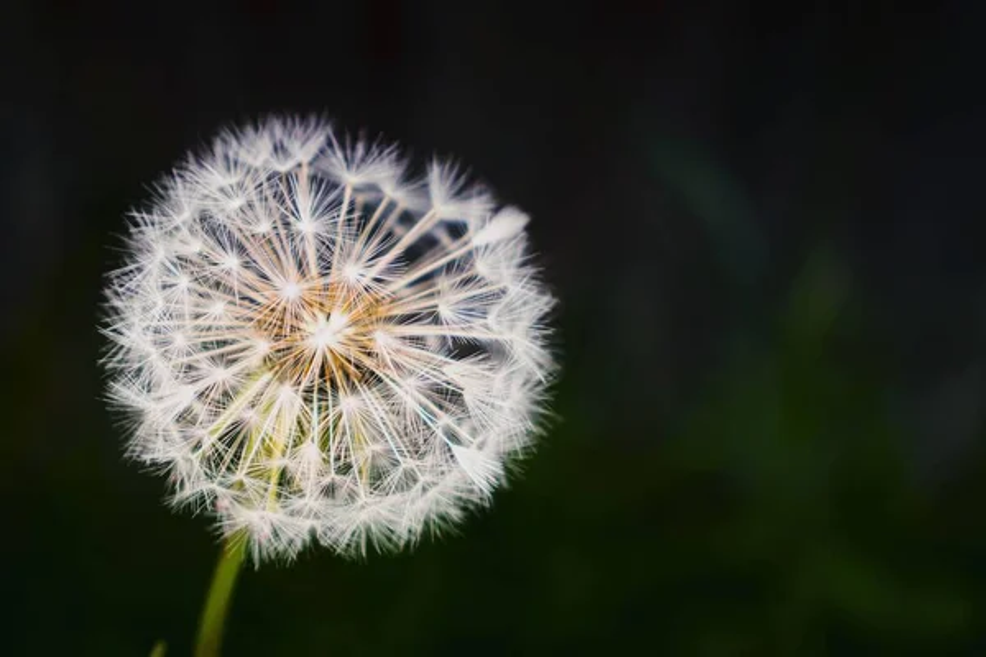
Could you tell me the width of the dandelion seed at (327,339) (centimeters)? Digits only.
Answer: 4.4
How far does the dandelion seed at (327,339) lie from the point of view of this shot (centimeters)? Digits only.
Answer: 14.3
